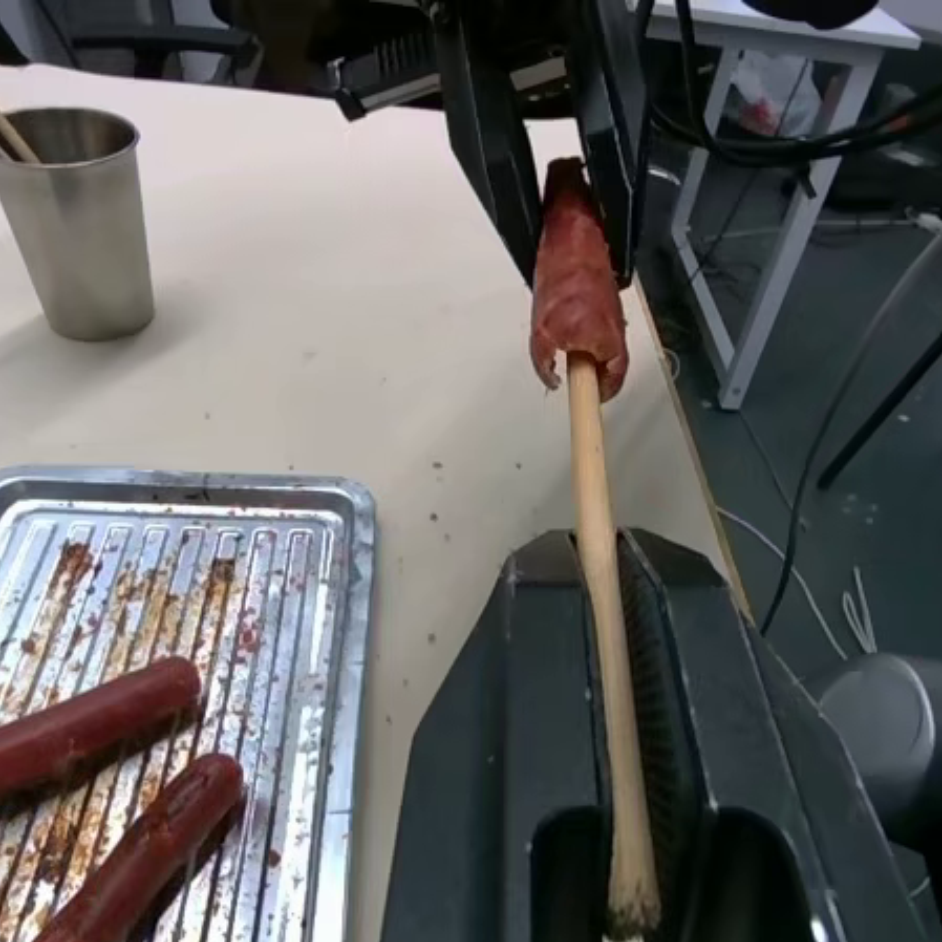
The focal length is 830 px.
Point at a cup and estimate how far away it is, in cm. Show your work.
Pixel: (70, 221)
Edge pixels: (54, 110), (77, 338)
Size in the image = √((77 - 54)² + (338 - 110)²) = 229 px
Physical size ≈ 9.9 cm
Distance from the camera = focal length × physical size / size in the image = 830 × 9.9 / 229 = 35.9 cm
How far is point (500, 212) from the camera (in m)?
0.189
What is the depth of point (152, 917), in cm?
20.4
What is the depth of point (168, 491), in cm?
30.2
